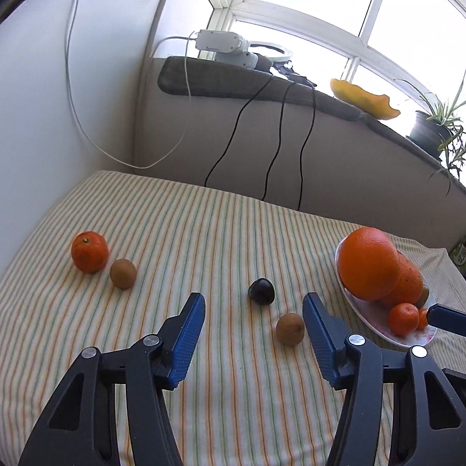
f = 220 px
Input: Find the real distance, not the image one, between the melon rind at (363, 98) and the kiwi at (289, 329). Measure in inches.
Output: 18.9 inches
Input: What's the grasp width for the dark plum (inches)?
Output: 1.0 inches
